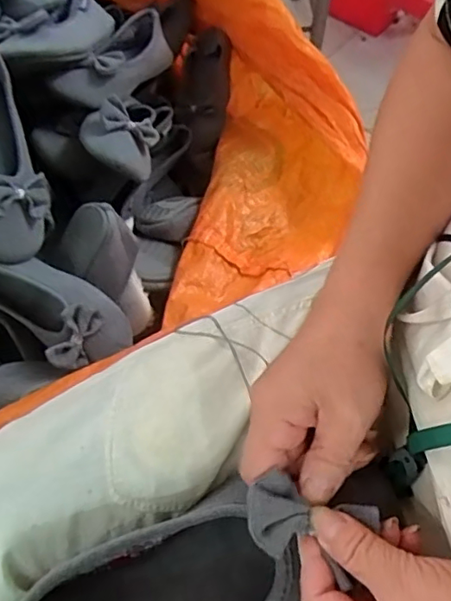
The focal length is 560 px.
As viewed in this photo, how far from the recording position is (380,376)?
0.294m

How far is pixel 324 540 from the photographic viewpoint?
284mm

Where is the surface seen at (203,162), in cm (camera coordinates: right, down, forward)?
(-3.6, -22.7, 94.8)

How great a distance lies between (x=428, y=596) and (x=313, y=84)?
2.386 feet

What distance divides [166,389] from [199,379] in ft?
0.072

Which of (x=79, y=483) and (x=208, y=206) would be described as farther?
(x=208, y=206)

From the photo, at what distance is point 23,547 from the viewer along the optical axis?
32.0 cm

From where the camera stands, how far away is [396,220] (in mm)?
322

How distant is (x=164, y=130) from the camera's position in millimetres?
872

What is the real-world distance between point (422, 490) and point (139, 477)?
167 mm

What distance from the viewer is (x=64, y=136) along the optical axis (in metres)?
0.768

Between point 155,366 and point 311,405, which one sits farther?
point 155,366

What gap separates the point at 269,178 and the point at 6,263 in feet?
1.285

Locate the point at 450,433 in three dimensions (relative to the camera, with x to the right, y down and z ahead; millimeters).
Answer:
(97, 57, 239)

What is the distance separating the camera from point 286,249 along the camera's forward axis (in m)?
0.759

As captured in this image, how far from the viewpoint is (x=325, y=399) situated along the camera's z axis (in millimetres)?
292

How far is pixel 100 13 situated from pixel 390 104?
0.623 metres

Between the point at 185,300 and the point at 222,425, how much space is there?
0.332 m

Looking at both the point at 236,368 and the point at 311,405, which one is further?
the point at 236,368

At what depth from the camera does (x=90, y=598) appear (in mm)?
318

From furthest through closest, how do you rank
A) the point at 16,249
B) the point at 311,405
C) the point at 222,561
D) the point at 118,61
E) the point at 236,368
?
the point at 118,61
the point at 16,249
the point at 236,368
the point at 222,561
the point at 311,405

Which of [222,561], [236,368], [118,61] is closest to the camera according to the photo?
[222,561]

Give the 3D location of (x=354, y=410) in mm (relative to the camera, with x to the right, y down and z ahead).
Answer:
(67, 57, 290)
